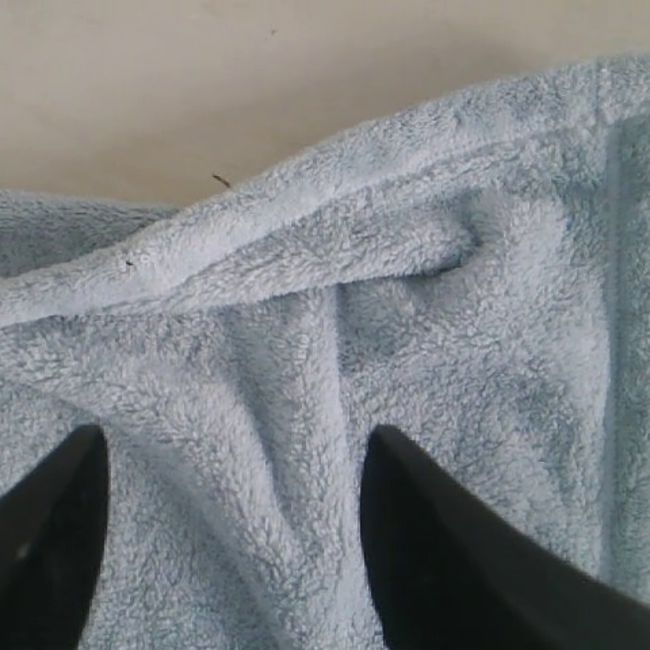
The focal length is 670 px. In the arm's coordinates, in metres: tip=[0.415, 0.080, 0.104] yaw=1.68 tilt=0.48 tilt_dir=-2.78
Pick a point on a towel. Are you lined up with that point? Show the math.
Towel: at (452, 274)
Spot straight below the gripper: (273, 429)
Error right in the picture ≈ 0.060 m
Error up in the picture ≈ 0.053 m
Picture right, in the arm's axes = (cos(yaw), sin(yaw)) = (cos(1.68), sin(1.68)) = (-0.109, 0.994)
Picture up, in the arm's axes = (-sin(yaw), cos(yaw)) = (-0.994, -0.109)
Move = error right * picture right + error up * picture up = 0.060 * (-0.109, 0.994) + 0.053 * (-0.994, -0.109) = (-0.059, 0.054) m
New position = tip + move = (0.415, 0.080) + (-0.059, 0.054) = (0.356, 0.134) m
Length of the move = sqrt((-0.059)^2 + 0.054^2) = 0.080 m
Lined up (within 0.02 m)? 0.080 >= 0.02, so no
